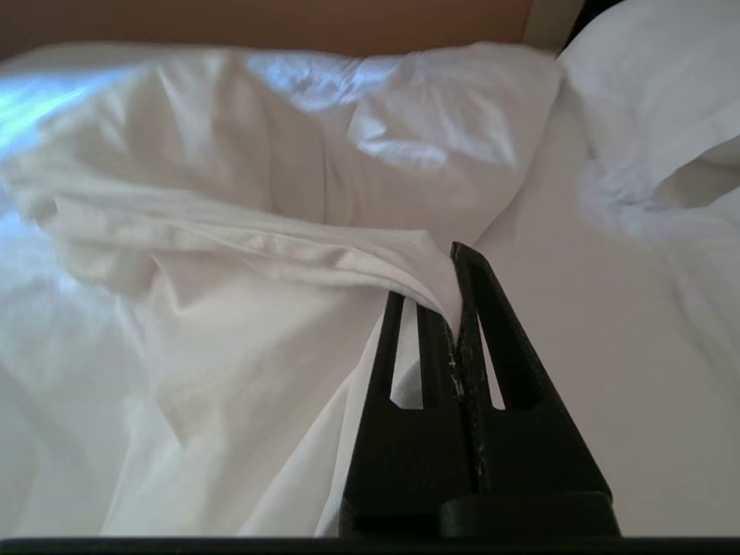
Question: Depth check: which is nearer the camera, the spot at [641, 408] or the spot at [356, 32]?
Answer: the spot at [641, 408]

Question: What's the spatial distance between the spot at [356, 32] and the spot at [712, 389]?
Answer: roughly 179.7 centimetres

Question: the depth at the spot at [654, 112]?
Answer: roughly 76.8 centimetres

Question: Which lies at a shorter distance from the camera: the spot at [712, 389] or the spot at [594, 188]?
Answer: the spot at [712, 389]

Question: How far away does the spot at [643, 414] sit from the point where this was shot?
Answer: roughly 52.8 centimetres

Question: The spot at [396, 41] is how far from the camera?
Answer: roughly 192.3 centimetres

